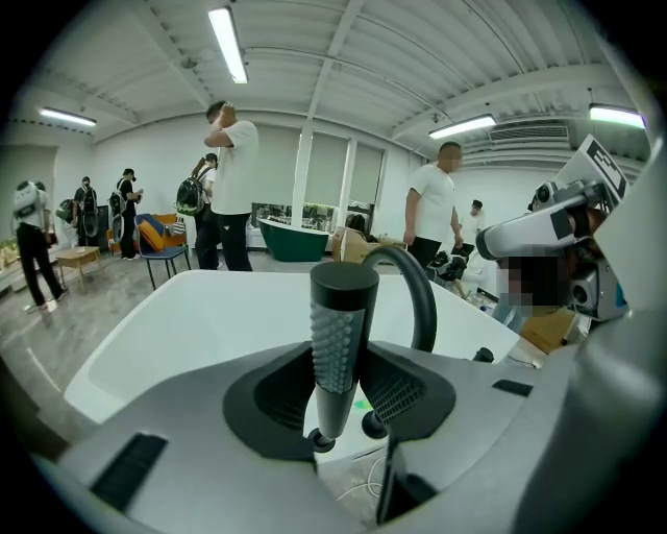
Query: From the viewpoint of this shot, is pixel (287,187) under 4 meters away? Answer yes or no.
Result: yes
Query: Please tell me the depth of pixel (294,231) as seen from the camera. Answer in a sentence.
Result: I'd estimate 2.21 meters.
Query: Assess if pixel (402,213) is at a larger distance from the camera than pixel (310,202). Answer yes or no.
Result: yes
Query: From this vantage point, how far off is pixel (286,139)? Tell me briefly.
Result: Roughly 2.33 meters.
Query: distance camera pixel (371,220)
Tell me briefly.
Result: Approximately 3.44 meters.
Query: How long would a straight line from pixel (294,231) to pixel (403,214) be? Tell me briefly.
Result: Roughly 2.65 meters.
Query: What's the z-distance of pixel (403,214) from the camera? Tell me briefly.
Result: About 3.45 meters.
